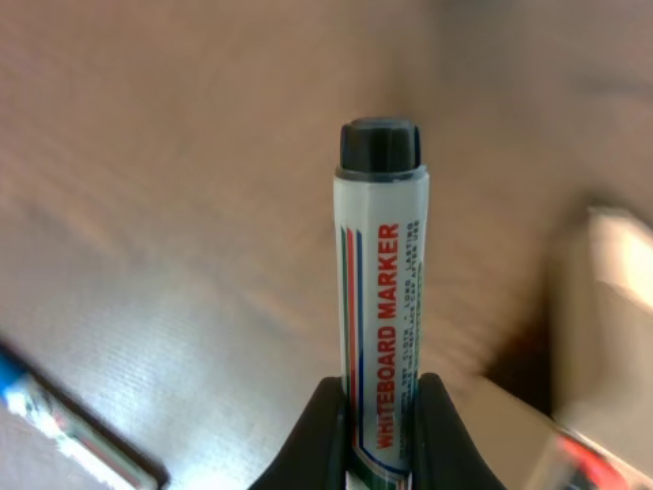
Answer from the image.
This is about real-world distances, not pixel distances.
Distance, the spot at (x=234, y=313) to the spot at (x=203, y=51)?
15.5cm
If I'm looking through this camera, how far away is the spot at (x=229, y=26)?
26.4cm
need distance the spot at (x=573, y=180) to the spot at (x=229, y=26)
24.1cm
distance camera the spot at (x=234, y=313)
27.1cm
Kindly provide the distance between the spot at (x=27, y=350) and the spot at (x=558, y=36).
37.9cm
